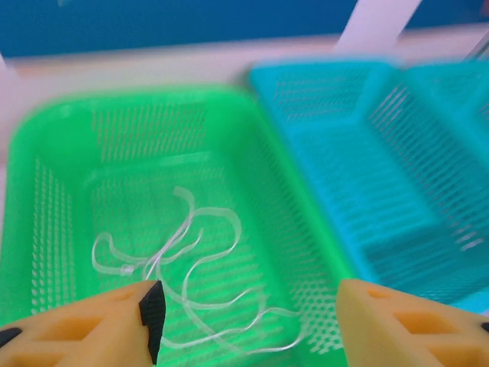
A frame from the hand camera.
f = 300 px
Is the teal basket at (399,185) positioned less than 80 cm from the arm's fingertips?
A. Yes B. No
A
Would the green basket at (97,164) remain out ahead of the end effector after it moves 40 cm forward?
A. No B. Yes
A
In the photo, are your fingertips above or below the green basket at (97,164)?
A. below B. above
A
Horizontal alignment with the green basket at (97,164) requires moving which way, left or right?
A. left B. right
A
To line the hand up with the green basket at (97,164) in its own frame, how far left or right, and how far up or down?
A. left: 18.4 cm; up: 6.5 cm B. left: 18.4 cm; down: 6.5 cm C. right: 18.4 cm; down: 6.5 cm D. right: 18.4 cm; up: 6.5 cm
B
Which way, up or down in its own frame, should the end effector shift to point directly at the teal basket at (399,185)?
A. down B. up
A
